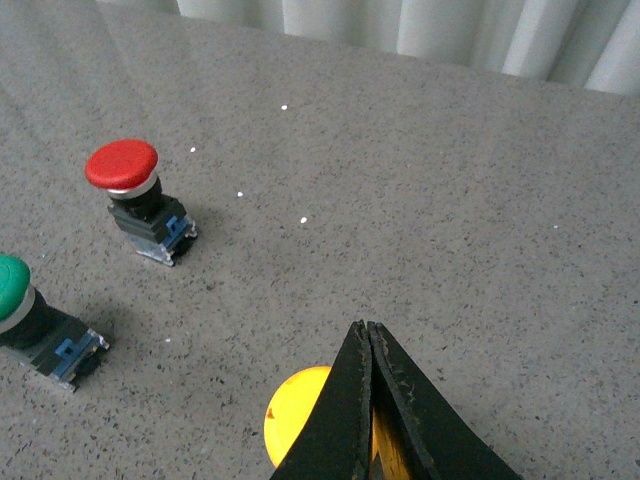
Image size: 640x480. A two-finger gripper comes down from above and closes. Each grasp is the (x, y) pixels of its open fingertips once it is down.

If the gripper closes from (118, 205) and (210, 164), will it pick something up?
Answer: No

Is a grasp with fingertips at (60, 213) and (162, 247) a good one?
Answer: No

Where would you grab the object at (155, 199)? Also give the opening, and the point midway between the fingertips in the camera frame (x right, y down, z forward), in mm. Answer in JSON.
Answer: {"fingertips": [[88, 218], [186, 176]], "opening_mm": 60, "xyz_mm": [-108, -28, 236]}

